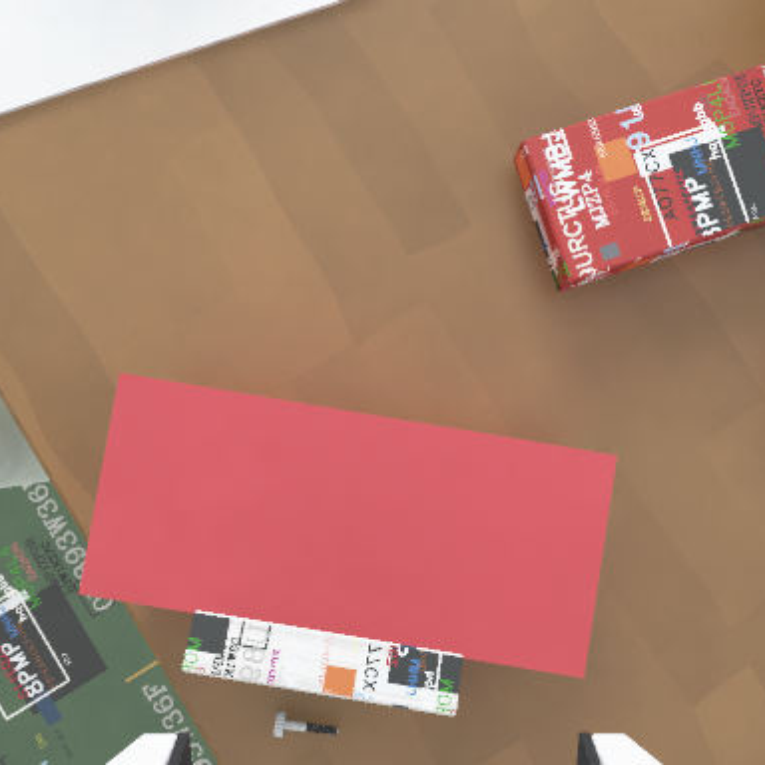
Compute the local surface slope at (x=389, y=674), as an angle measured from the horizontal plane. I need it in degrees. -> 15°
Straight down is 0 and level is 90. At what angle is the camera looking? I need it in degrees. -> 3°
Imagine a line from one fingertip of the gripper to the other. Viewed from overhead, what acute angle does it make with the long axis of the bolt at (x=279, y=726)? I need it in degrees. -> 7°
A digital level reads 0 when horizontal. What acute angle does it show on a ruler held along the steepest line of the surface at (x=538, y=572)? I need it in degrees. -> 0°
